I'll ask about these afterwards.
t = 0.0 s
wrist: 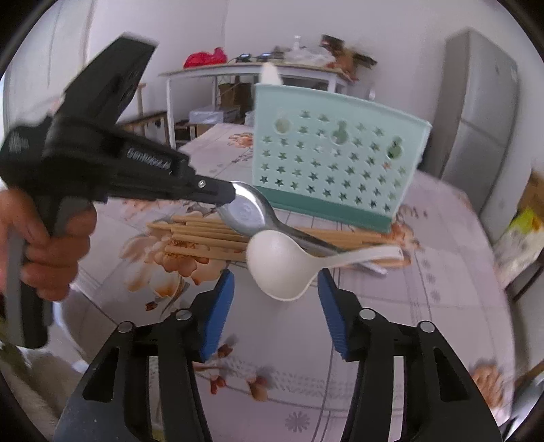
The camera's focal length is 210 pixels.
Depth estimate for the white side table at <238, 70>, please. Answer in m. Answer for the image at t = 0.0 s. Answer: Its depth is about 0.876 m.
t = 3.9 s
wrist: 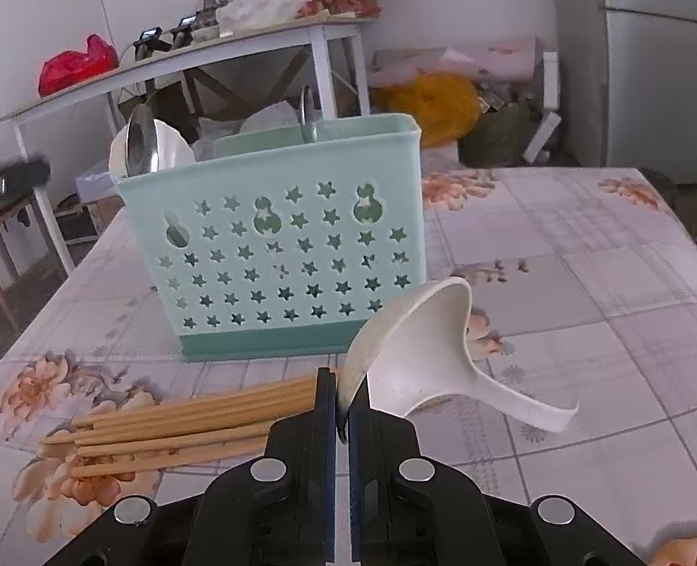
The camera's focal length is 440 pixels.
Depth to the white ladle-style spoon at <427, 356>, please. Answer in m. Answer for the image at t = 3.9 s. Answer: Around 0.147 m.
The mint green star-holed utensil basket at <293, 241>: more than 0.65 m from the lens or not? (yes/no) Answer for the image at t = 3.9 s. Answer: No
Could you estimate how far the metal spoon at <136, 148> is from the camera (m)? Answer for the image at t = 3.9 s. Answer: Somewhere near 0.250 m.
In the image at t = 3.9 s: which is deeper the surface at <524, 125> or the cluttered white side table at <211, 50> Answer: It's the surface at <524, 125>.
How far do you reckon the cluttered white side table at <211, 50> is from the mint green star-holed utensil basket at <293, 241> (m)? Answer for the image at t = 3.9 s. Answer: It comes to 0.917 m.
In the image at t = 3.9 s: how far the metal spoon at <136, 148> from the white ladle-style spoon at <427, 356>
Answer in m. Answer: ~0.220 m
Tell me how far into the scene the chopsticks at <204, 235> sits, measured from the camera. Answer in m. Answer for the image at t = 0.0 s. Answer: Around 0.201 m.
